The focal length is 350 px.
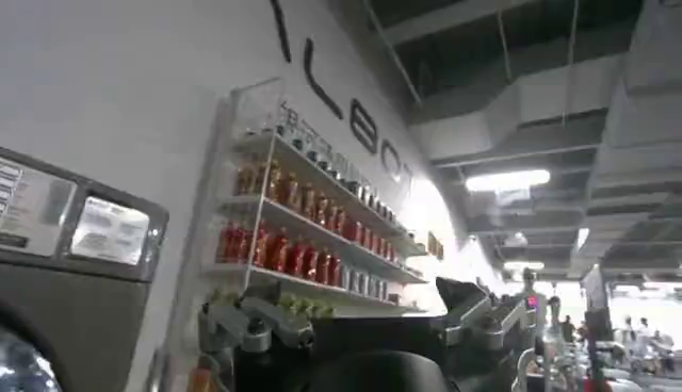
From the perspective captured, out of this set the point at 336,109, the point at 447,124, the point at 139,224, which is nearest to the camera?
the point at 139,224

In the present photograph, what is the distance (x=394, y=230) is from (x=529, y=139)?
3.436 m

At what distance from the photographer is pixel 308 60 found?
2.869 metres

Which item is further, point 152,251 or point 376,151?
point 376,151

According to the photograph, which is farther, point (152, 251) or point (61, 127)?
point (61, 127)

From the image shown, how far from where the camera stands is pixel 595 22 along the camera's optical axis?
3.804 metres

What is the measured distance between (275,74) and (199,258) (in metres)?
1.442

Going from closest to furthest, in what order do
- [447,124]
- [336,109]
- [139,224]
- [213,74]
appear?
1. [139,224]
2. [213,74]
3. [336,109]
4. [447,124]

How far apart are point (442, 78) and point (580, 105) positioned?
1.801 meters

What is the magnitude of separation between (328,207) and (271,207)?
639mm

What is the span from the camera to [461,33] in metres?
4.227

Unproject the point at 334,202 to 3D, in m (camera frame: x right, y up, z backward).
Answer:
(-0.075, 0.001, -2.420)

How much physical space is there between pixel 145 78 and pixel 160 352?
1238 millimetres

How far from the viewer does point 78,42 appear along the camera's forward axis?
1.405 meters

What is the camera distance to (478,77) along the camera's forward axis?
450.7 cm

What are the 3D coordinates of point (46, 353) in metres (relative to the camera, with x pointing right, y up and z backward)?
(-0.393, -0.197, -0.460)

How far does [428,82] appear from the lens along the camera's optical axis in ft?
16.080

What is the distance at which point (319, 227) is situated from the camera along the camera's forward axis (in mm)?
1991

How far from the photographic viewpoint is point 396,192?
13.708 feet

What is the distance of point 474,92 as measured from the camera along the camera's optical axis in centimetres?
446.4

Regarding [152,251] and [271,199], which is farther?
[271,199]

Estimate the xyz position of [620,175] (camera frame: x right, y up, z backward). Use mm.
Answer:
(4116, 416, -5212)

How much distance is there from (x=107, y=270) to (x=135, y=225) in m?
0.082
